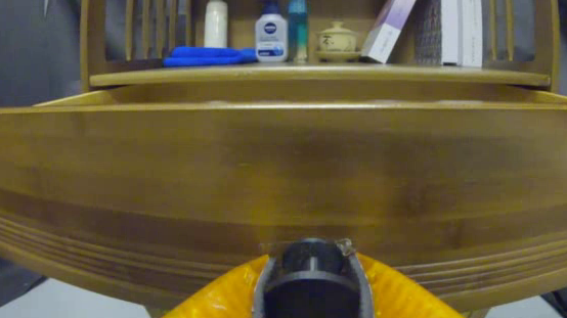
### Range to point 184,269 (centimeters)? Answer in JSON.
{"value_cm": 15.8}

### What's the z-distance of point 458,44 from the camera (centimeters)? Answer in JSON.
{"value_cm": 42.6}

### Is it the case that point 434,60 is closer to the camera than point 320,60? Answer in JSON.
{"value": true}

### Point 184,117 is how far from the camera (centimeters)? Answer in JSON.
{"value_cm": 12.9}

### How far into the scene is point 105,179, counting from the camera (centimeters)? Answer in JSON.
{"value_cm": 14.4}

